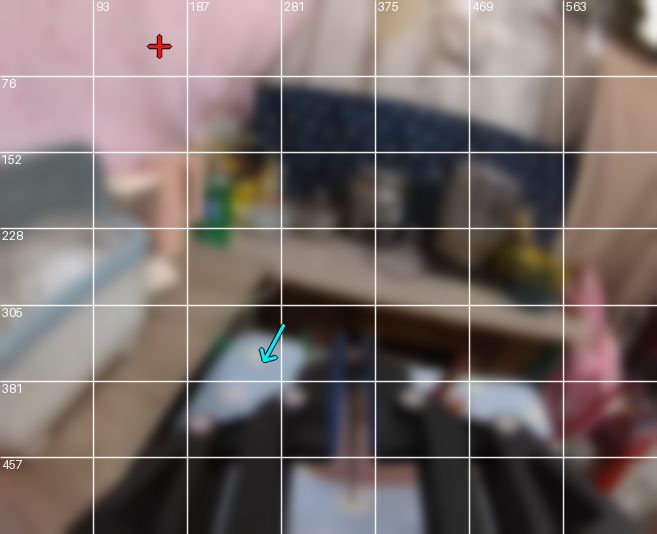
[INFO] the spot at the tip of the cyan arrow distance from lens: 559 mm
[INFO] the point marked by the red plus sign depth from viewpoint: 520 mm
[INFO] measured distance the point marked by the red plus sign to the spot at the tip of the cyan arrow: 781 mm
